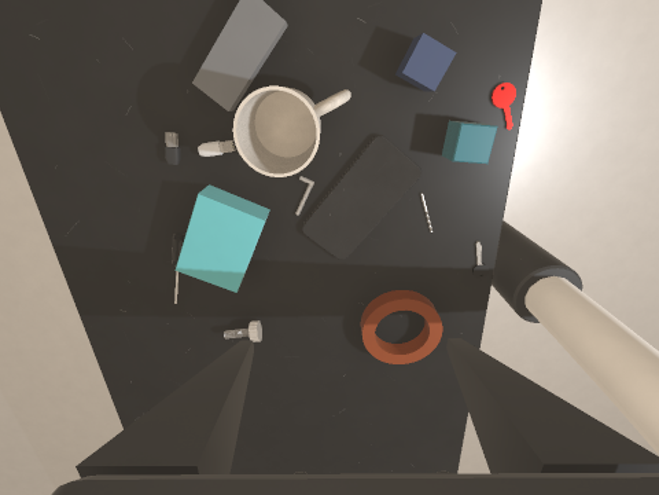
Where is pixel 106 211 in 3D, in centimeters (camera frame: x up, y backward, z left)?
(4.6, -43.1, 28.0)

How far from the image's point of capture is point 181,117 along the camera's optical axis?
1.275 feet

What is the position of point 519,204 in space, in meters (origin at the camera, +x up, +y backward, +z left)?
(0.163, -1.323, -0.713)

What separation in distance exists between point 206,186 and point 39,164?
0.20 metres

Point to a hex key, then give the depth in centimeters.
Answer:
[306, 193], 42.2 centimeters

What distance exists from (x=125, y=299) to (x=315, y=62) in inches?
15.70

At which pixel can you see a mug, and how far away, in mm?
(280,128), 392 mm

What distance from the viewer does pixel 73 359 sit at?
5.220 ft

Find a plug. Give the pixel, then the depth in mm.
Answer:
(216, 147), 390 mm

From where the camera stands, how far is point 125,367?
534 mm

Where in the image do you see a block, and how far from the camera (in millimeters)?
(468, 142), 368 millimeters

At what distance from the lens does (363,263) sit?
0.47m

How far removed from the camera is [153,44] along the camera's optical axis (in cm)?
35.9

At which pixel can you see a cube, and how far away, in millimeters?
(426, 62), 338 millimeters

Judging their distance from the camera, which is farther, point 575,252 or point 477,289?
point 575,252

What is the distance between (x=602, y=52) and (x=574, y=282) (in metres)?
1.08

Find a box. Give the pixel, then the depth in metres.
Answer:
[221,238], 0.402 metres

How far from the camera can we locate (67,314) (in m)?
1.49

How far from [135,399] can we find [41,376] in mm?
1544

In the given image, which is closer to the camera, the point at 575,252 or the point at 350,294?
the point at 350,294

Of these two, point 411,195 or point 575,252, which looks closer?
point 411,195

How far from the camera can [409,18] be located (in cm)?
35.5

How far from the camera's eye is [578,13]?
1.08m
